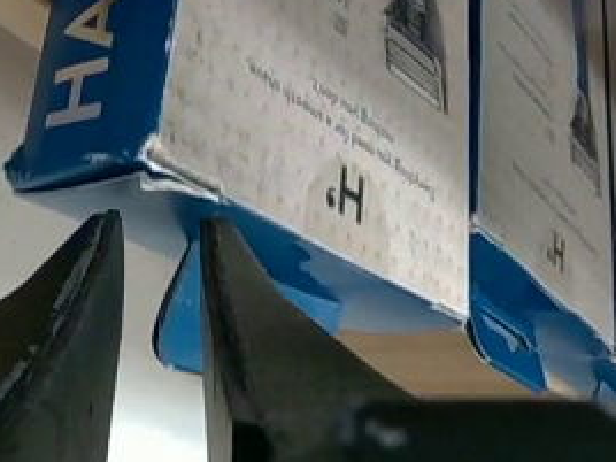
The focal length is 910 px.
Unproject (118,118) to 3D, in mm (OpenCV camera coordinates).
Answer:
(-29, -17, 138)

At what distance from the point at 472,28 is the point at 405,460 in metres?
0.224

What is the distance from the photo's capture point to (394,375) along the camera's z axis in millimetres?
494

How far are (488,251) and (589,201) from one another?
0.082m

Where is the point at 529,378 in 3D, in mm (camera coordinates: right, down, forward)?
(63, 42, 279)

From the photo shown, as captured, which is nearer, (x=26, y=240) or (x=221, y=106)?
(x=221, y=106)

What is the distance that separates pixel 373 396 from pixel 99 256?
53mm

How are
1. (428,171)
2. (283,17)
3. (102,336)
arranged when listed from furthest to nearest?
(428,171), (283,17), (102,336)

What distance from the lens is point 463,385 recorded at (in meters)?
0.472

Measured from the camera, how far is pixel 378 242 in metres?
0.188

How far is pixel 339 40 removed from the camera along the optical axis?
0.184m

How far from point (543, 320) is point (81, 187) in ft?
0.603

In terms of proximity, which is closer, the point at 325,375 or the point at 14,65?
the point at 325,375

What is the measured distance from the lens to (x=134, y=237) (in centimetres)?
16.7

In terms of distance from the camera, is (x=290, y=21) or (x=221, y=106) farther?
(x=290, y=21)

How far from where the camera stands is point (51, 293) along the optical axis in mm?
104

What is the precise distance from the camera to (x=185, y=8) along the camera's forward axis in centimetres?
14.4

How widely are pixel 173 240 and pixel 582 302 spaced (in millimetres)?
165

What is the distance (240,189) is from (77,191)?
27mm

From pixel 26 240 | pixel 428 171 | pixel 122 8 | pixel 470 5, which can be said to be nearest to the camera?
pixel 122 8

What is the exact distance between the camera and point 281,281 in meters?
0.187

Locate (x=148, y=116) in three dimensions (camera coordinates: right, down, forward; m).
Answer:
(-0.024, -0.018, 0.136)

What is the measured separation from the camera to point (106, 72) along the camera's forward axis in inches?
5.61
